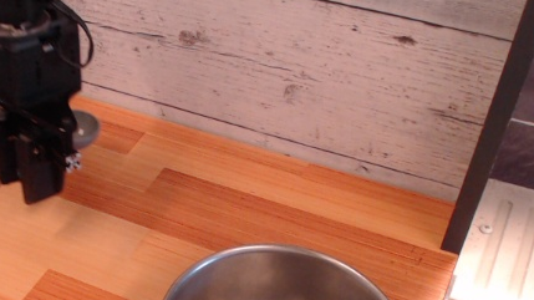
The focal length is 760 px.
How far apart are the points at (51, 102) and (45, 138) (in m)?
0.021
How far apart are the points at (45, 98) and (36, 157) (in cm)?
3.4
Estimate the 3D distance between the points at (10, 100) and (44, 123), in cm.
2.3
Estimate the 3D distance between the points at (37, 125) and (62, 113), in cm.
2.0
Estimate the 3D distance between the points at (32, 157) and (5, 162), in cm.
4.9
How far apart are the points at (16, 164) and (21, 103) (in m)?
0.064
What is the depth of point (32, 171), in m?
0.442
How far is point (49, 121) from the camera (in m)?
0.417
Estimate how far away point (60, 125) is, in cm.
41.2
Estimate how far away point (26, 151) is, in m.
0.435
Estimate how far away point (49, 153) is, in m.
0.436
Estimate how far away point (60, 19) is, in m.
0.421
